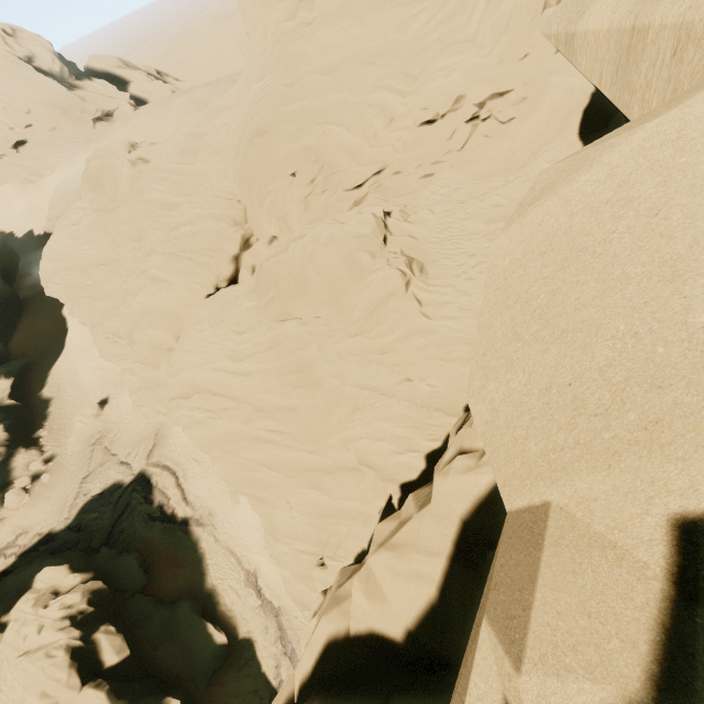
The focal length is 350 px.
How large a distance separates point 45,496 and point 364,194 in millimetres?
36907

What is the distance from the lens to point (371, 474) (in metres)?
14.3

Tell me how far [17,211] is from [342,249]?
84588 millimetres

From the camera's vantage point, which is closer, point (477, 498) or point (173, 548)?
point (477, 498)

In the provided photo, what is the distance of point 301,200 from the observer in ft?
69.6

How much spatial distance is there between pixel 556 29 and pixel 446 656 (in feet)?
22.7

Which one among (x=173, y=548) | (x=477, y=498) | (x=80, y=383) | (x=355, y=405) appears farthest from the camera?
(x=80, y=383)

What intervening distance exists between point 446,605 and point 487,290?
571cm

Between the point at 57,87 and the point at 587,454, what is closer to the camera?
the point at 587,454

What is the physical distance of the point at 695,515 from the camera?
0.88 m

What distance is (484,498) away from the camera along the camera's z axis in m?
5.51

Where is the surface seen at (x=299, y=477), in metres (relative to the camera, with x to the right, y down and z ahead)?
(-2.81, 6.78, 18.94)

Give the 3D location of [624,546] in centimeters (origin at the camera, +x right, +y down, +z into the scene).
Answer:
(85, 61, 110)

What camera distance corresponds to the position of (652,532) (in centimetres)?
99

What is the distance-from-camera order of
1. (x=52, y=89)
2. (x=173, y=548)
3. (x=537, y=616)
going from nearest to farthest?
(x=537, y=616) → (x=173, y=548) → (x=52, y=89)

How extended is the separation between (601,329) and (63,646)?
1078 inches

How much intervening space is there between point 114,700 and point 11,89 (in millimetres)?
93976

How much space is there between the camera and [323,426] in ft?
56.3

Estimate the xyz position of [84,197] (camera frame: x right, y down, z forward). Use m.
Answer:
(-26.35, -15.20, 34.62)

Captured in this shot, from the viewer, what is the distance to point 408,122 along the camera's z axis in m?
18.0

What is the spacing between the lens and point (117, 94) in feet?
236

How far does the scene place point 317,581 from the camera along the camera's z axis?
52.7ft

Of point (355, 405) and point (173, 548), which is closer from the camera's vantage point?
point (355, 405)
